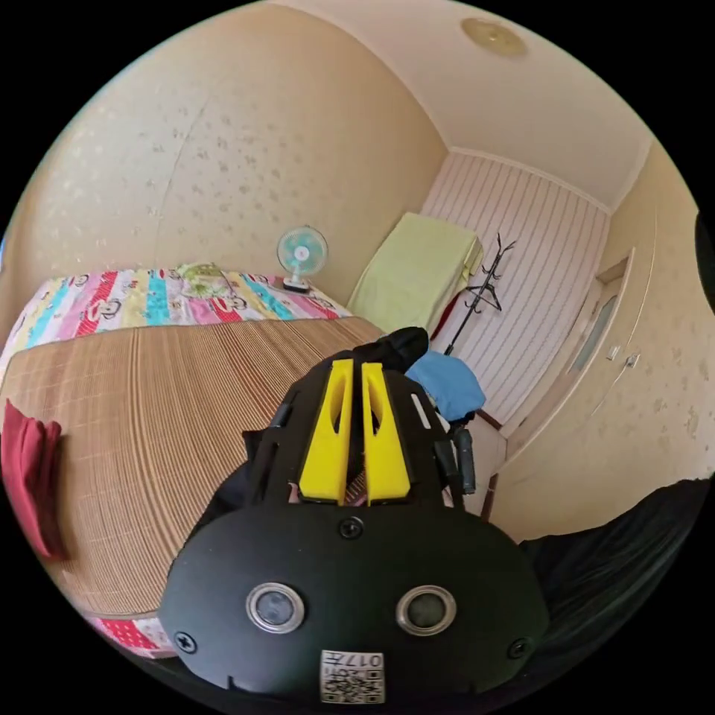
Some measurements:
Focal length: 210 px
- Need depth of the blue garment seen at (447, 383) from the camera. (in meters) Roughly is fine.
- Approximately 0.7 metres.
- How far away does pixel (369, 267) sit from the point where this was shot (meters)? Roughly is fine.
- Approximately 2.0 metres.
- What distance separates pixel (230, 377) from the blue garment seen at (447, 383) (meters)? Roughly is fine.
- That's roughly 0.7 metres.
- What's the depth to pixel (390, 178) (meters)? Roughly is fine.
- About 1.5 metres from the camera.
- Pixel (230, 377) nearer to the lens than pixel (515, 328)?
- Yes.
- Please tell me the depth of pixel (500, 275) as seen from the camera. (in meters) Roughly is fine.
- It's 1.7 metres away.
